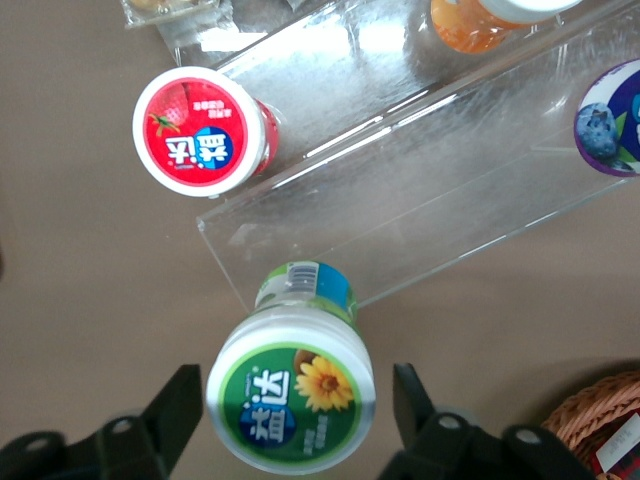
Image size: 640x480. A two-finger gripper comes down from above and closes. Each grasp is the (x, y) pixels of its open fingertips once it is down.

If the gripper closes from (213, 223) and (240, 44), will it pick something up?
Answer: Yes

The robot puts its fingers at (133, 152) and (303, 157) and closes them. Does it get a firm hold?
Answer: Yes

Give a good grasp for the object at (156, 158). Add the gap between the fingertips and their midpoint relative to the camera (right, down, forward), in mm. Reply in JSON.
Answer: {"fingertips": [[210, 211], [223, 55]], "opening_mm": 76, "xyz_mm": [-54, -52, 192]}

